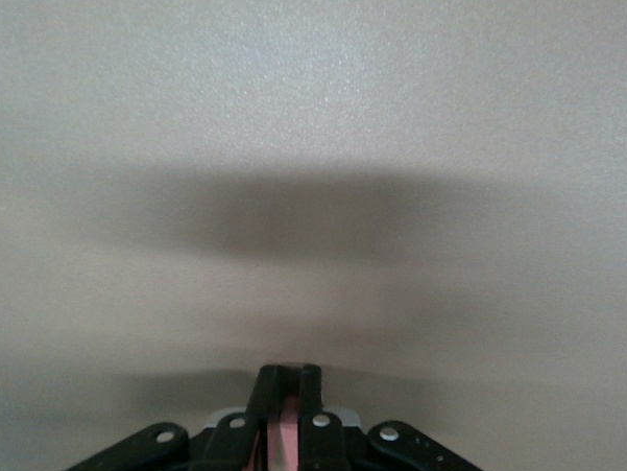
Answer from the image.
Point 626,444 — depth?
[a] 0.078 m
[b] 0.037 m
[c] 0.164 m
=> [c]
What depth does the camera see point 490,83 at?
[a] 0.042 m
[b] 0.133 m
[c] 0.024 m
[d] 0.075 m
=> [b]
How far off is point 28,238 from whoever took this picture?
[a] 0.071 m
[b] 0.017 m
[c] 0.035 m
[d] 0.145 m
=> [d]
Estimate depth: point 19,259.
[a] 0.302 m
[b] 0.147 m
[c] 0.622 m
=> [b]
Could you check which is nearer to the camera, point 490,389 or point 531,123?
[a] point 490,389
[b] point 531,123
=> [b]
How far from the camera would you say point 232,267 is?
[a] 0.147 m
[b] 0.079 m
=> [a]
